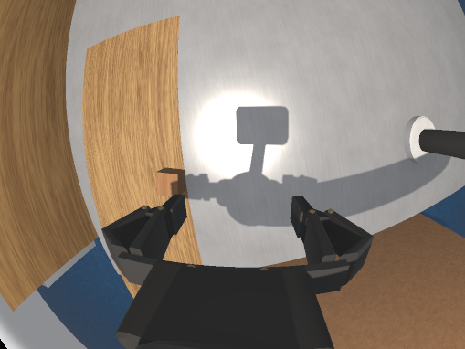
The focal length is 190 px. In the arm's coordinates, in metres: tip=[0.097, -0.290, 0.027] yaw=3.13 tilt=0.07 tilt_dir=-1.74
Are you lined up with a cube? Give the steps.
Cube: pixel (170, 182)
Going straight down, the gripper lands at: (241, 179)
Offset right in the image ~ -0.093 m
Offset up in the image ~ 0.003 m
Image right, in the arm's axes = (cos(yaw), sin(yaw)) = (cos(3.13), sin(3.13)) = (-1.000, 0.012)
Image up, in the arm's axes = (-sin(yaw), cos(yaw)) = (-0.012, -1.000)
Move = offset right * image right + offset up * image up = -0.093 * (-1.000, 0.012) + 0.003 * (-0.012, -1.000) = (0.093, -0.004) m
Target = tip + move = (0.097, -0.290) + (0.093, -0.004) = (0.190, -0.294) m
Distance to move = sqrt(0.093**2 + (-0.004)**2) = 0.093 m
Lined up (within 0.02 m)? 0.093 >= 0.02, so no
